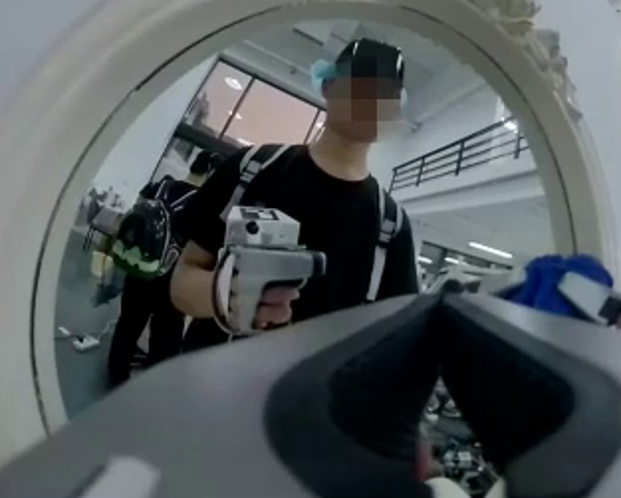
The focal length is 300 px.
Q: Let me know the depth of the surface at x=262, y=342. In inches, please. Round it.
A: 4
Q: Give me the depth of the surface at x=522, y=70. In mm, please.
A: 186
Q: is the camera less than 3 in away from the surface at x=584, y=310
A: No.
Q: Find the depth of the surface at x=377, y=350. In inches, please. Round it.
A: 3
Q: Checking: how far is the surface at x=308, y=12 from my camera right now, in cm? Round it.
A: 16
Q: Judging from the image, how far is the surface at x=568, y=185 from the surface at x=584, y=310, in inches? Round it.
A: 5
